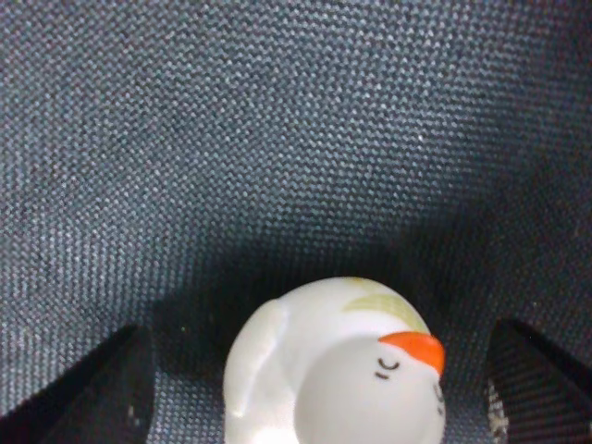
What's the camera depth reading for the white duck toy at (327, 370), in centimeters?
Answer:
10.2 cm from the camera.
